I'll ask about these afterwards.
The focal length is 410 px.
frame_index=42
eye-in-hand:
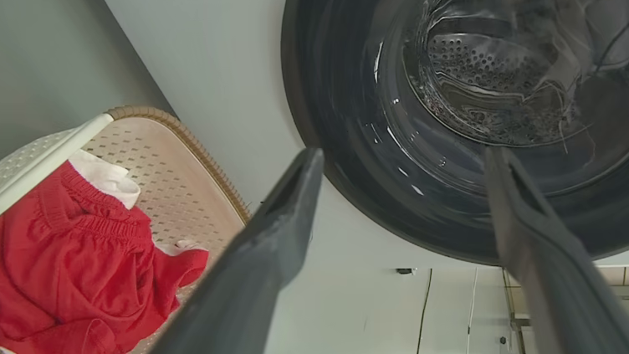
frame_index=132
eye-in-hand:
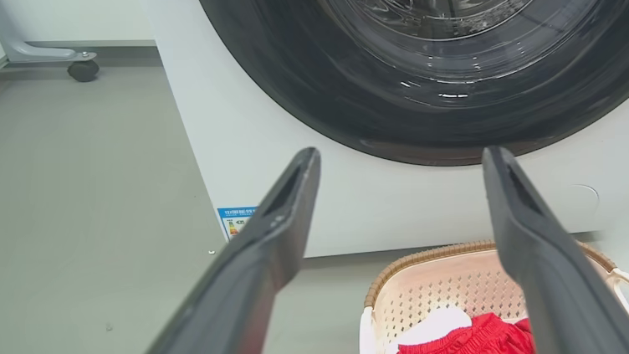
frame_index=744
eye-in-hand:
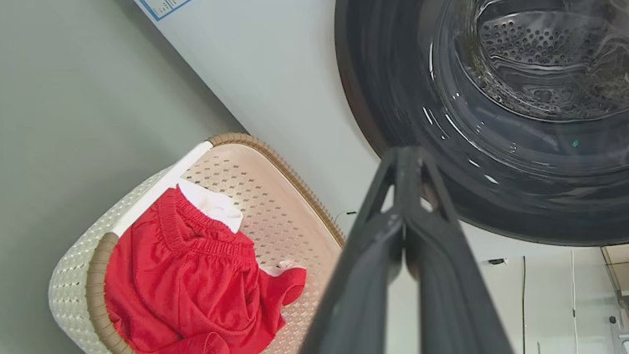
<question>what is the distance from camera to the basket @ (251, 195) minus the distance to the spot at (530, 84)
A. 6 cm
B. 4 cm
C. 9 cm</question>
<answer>C</answer>
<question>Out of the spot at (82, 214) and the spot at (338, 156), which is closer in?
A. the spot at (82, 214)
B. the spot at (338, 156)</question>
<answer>A</answer>
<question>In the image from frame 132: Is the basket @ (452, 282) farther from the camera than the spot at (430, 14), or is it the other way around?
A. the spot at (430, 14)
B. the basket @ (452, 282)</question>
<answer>B</answer>
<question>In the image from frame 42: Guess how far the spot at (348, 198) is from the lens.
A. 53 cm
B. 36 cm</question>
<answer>A</answer>
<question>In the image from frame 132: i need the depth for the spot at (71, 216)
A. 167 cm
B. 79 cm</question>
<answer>B</answer>
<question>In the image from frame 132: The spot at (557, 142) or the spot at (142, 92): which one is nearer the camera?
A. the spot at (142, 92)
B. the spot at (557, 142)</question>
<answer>B</answer>
